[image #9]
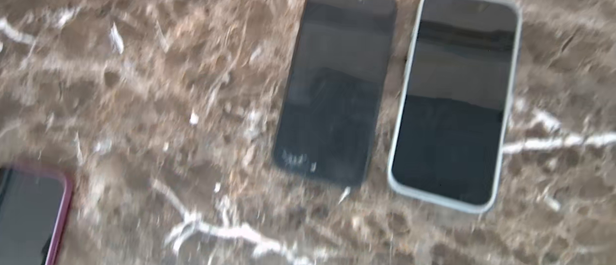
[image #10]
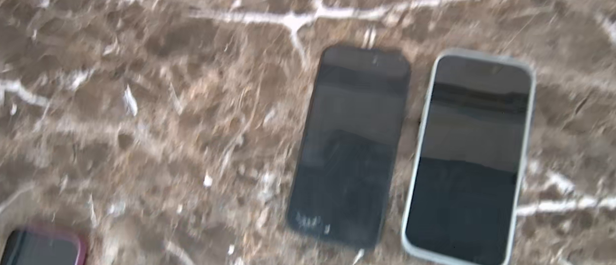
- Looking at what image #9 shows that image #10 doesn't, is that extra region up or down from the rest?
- Down.
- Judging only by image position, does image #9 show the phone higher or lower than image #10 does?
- Higher.
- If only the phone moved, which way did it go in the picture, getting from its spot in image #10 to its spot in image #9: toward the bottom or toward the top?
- Toward the top.
